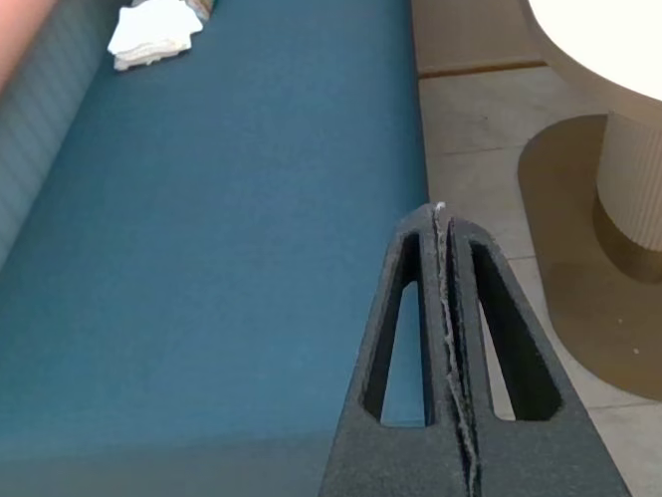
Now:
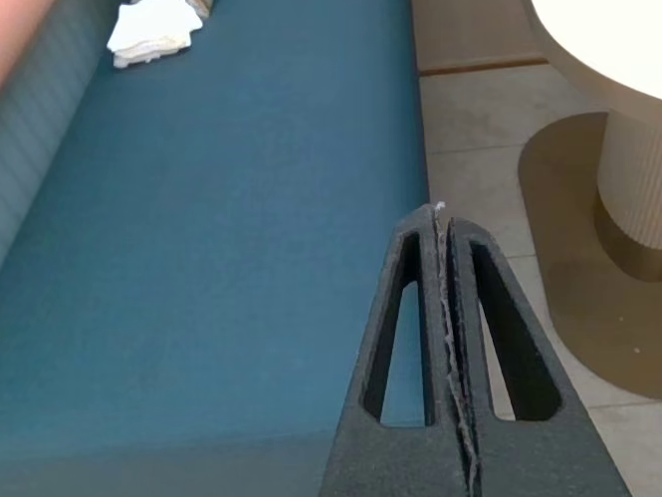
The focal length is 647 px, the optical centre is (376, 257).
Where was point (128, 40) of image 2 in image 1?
[129, 42]
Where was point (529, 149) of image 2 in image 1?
[528, 151]
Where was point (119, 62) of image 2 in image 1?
[120, 64]
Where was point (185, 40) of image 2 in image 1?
[185, 42]
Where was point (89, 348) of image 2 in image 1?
[89, 348]
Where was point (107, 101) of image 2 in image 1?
[107, 103]
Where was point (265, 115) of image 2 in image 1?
[265, 116]
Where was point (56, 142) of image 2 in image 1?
[56, 144]
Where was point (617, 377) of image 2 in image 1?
[617, 379]
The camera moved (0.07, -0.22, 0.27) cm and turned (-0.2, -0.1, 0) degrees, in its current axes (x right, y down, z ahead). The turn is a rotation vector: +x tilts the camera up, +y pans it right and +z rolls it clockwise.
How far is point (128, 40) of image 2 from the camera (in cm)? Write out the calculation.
Same point in image 1: (129, 42)
Lens distortion: small
Without the rotation = (129, 42) rotated by (0.2, 0.1, 0) degrees = (130, 40)
Shift in x = 130 - 128 = 2 px, too small to triangulate
Depth ≈ 102.1 cm
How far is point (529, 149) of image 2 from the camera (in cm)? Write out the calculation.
Same point in image 1: (528, 151)
Lens distortion: small
Without the rotation = (528, 151) rotated by (0.2, 0.1, 0) degrees = (529, 149)
Shift in x = 529 - 529 = 0 px, too small to triangulate
Depth ≈ 145.8 cm
